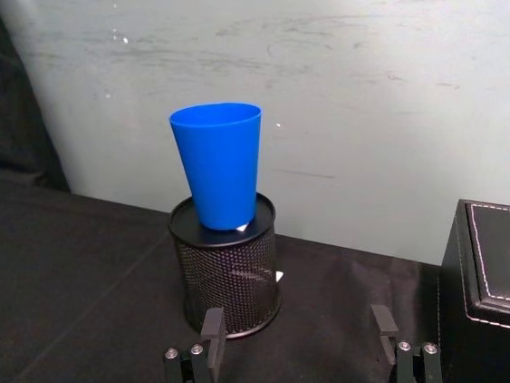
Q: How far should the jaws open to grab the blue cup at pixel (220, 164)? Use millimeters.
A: 52 mm
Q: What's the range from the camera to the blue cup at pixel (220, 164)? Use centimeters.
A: 23.4 cm
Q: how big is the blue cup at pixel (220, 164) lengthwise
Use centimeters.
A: 9.7 cm
